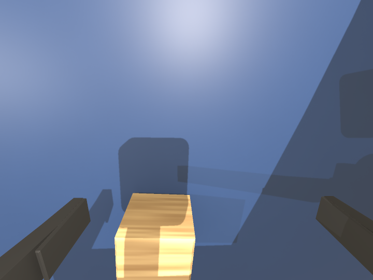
Prompt: Out of the surface at (x=17, y=2) and the surface at (x=210, y=261), which is closer in?
Response: The surface at (x=17, y=2).

Prompt: how far the surface at (x=210, y=167) from the cube at (x=155, y=238)
I need it in centimetres. Round it.
Response: Roughly 6 cm.

Prompt: From where this photo was taken, how far away is the cube at (x=155, y=238)? I need it in centimetres. Round it.
Response: Roughly 9 cm.

Prompt: What's the z-distance of the surface at (x=250, y=110) from the camera? I need it in centimetres. Round it.
Response: Roughly 11 cm.

